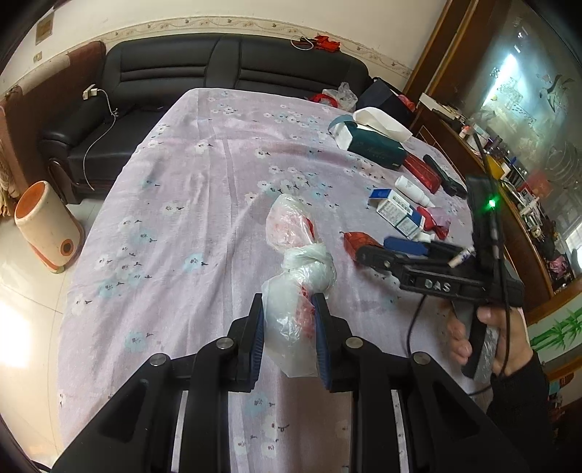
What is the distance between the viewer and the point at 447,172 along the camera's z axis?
580 mm

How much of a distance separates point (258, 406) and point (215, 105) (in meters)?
0.557

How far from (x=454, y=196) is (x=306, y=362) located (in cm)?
63.1

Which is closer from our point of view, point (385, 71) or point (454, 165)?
point (454, 165)

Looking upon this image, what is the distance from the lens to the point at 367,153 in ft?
1.339

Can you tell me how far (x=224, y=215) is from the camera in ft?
0.876

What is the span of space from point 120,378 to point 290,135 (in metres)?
0.469

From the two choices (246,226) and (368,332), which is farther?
(246,226)

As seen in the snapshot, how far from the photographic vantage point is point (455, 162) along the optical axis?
2.515 feet

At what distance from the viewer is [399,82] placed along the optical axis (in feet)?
4.107

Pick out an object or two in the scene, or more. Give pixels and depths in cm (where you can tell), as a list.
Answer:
- black sofa (181, 84): 97.2 cm
- white-and-orange bin (47, 226)
- lilac flowered tablecloth (181, 218): 24.8 cm
- clear plastic bag (291, 254)

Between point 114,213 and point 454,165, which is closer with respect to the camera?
point 114,213

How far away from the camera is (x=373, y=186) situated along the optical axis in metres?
0.388

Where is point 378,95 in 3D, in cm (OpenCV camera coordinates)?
(51.5, -85.2, 101.5)

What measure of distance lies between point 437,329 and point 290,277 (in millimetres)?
270

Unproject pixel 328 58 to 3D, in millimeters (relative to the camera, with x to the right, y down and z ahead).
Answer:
(243, -1139, 1026)

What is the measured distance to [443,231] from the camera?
0.356 metres

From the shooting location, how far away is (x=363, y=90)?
1.109 meters
